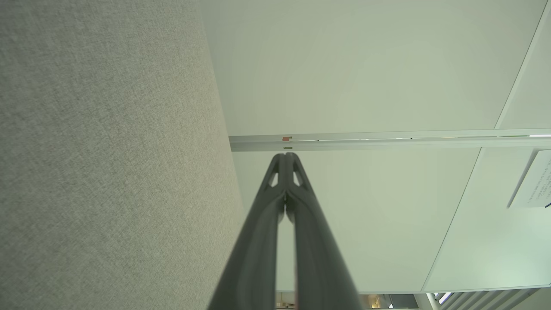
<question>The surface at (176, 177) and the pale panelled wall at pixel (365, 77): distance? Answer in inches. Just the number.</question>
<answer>24.9</answer>
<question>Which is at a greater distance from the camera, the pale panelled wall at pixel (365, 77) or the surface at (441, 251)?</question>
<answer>surface at (441, 251)</answer>
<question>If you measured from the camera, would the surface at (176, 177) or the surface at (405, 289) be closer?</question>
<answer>surface at (176, 177)</answer>
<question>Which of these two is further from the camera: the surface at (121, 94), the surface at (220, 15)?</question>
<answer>surface at (220, 15)</answer>
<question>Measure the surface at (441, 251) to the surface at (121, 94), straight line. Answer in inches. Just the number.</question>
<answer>50.9</answer>
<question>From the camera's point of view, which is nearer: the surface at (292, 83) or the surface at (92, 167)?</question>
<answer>surface at (92, 167)</answer>
